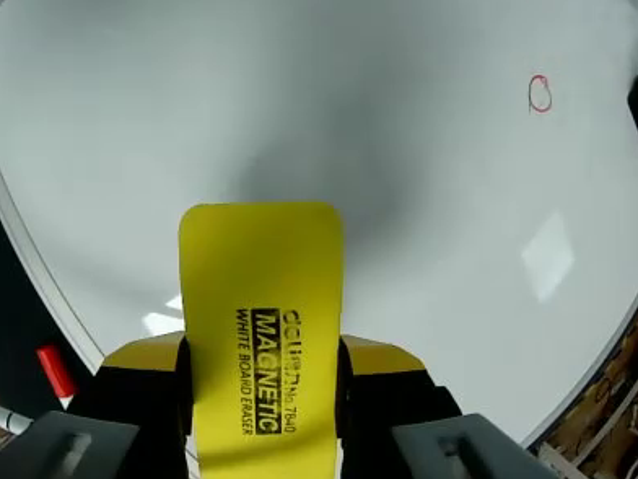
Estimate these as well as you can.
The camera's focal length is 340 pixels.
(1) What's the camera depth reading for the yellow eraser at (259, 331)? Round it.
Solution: 9 cm
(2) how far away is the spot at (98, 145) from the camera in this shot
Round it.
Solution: 16 cm
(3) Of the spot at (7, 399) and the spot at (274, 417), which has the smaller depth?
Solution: The spot at (274, 417)
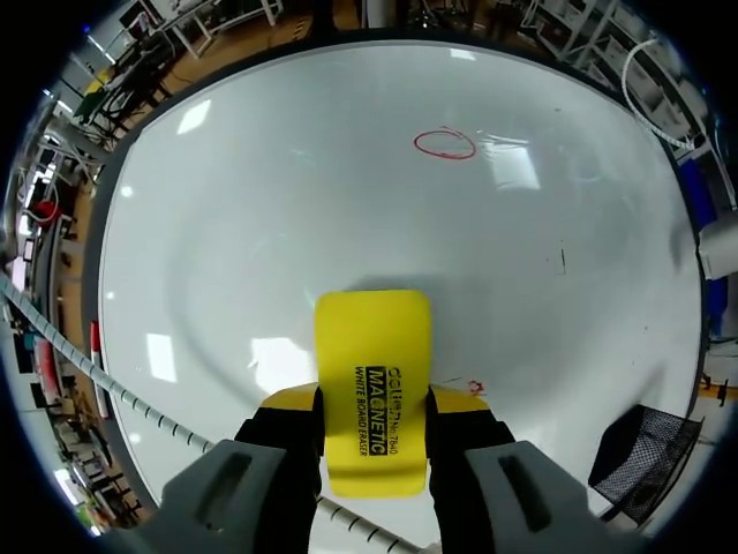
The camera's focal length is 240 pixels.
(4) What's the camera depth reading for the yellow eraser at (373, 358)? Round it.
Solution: 9 cm
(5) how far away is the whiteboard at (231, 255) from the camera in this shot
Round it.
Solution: 13 cm
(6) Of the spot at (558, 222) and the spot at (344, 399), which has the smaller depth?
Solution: The spot at (344, 399)
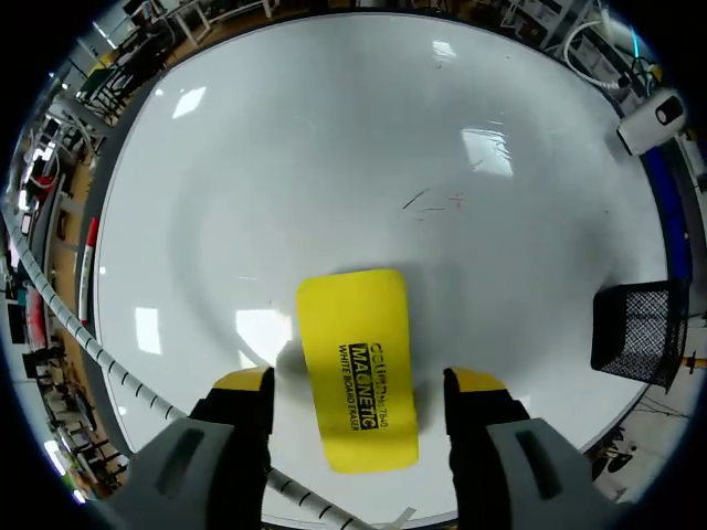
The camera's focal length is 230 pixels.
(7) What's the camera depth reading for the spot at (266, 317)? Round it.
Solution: 13 cm
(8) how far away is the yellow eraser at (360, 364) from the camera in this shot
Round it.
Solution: 10 cm
